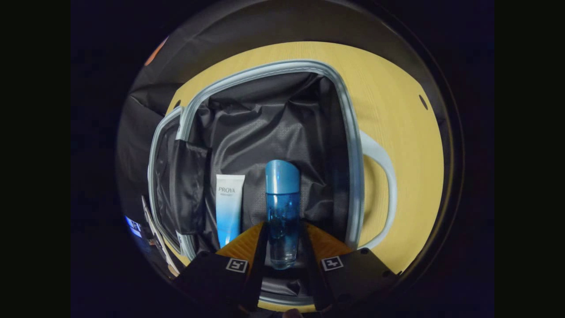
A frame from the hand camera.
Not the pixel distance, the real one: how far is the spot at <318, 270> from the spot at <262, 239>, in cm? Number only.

5.7

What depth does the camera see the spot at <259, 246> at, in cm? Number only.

9.2

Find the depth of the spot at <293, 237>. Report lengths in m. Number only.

0.126

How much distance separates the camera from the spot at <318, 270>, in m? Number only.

0.060

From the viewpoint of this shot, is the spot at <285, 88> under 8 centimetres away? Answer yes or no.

No.

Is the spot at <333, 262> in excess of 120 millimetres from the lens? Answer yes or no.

No.

